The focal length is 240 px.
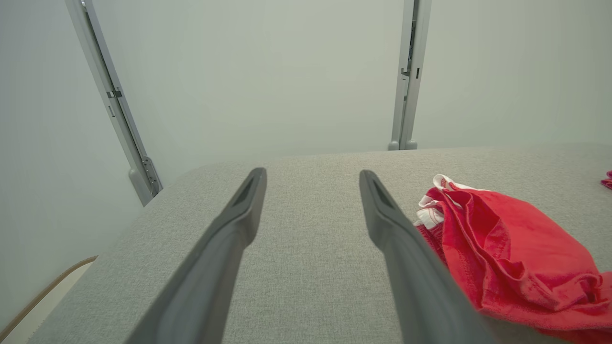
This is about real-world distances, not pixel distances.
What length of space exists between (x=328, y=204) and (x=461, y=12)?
2.529 ft

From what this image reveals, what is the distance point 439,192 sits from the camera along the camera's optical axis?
25.9 cm

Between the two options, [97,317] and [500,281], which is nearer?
[500,281]

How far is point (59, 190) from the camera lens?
54.7 cm

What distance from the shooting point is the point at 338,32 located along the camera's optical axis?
2.413ft

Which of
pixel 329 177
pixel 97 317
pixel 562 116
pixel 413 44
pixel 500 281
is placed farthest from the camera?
pixel 562 116

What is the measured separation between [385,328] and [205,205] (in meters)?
0.309

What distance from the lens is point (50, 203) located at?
0.524 metres

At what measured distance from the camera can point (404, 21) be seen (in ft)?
2.356

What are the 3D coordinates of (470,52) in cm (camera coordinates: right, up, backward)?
(54.0, 36.6, -74.8)

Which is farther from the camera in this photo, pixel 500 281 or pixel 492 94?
pixel 492 94

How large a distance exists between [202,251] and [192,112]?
906 millimetres

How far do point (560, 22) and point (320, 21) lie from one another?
0.772m

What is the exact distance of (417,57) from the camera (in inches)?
30.00

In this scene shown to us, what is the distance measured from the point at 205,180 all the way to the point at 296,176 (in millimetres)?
189

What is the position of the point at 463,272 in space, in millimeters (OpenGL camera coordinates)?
(134, -93, -195)

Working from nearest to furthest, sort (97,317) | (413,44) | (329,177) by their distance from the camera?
1. (97,317)
2. (329,177)
3. (413,44)

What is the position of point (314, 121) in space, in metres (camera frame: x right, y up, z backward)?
(0.031, 0.160, -0.868)

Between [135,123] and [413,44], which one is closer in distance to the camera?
[413,44]

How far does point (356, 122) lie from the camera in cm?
87.0

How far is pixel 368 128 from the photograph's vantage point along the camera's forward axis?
2.889ft

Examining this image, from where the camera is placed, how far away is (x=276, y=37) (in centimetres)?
74.3

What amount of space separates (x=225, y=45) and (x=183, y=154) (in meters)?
0.454
